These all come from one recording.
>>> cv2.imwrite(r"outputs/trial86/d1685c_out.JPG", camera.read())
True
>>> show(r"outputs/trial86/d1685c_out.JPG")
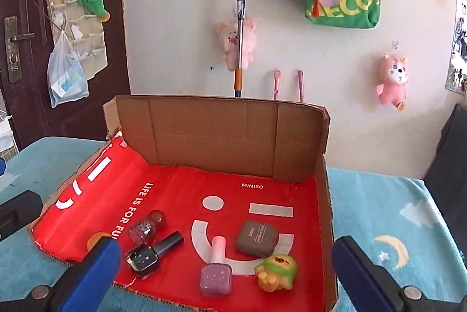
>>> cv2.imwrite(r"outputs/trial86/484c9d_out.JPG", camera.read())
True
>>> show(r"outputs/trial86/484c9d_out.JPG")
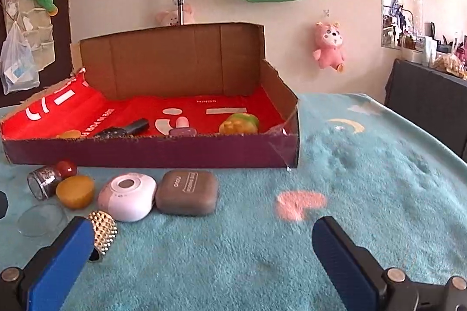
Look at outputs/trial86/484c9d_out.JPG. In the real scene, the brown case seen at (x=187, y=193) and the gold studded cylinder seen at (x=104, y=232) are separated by 7.1 cm, point to point.
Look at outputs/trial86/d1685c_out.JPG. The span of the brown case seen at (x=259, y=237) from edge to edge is 4.8 cm.
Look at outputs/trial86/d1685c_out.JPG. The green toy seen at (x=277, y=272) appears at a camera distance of 24.3 cm.
